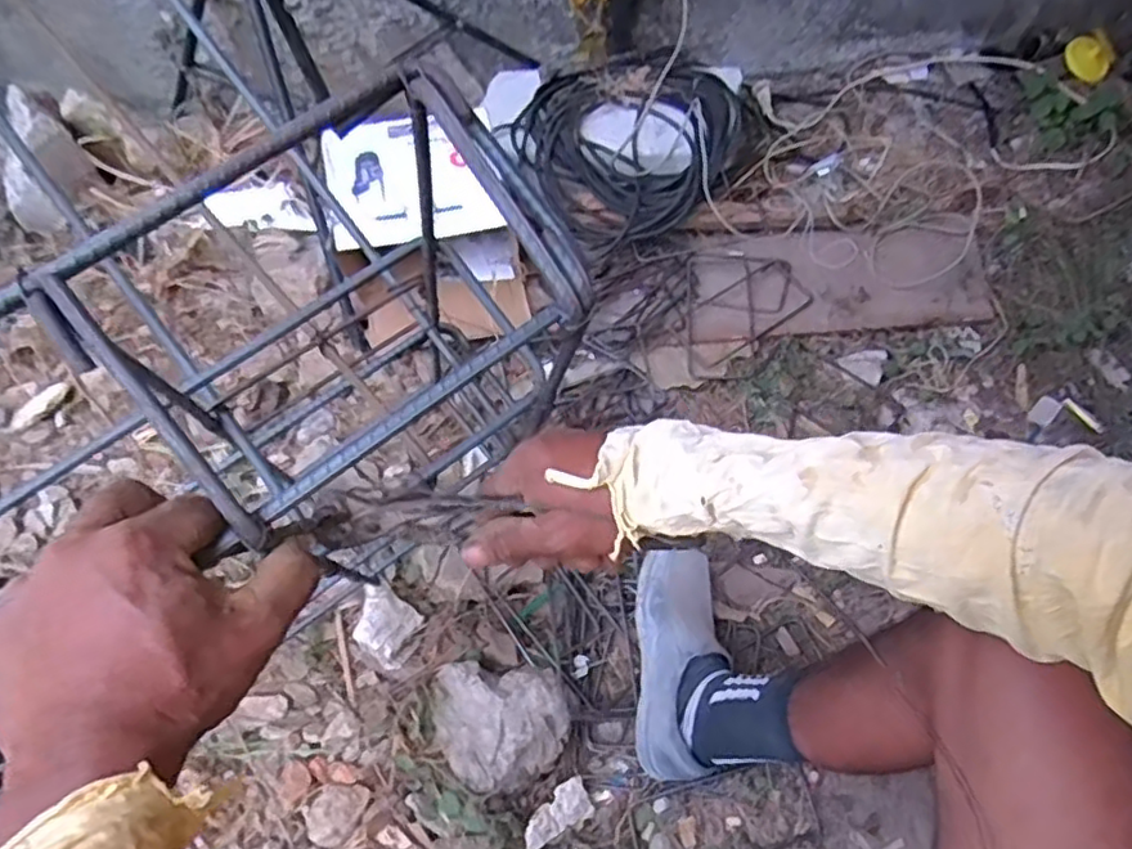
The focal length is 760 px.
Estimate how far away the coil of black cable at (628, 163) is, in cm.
113.1
